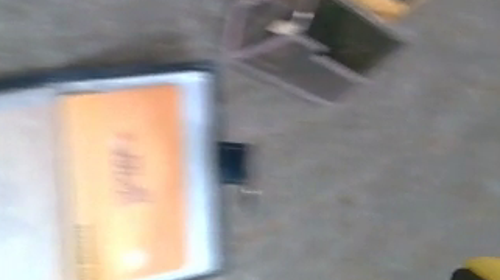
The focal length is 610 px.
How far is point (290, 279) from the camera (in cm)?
37.0
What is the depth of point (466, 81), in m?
0.51
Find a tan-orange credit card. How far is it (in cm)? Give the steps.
Location: (122, 136)
Opposite edges: (118, 91), (140, 279)
Apparent size = √((140 − 118)² + (279 − 91)²) = 189 px
Physical size ≈ 8.6 cm
Depth = focal length × physical size ÷ apparent size = 610 × 8.6 ÷ 189 = 27.8 cm
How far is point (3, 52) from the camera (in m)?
0.24
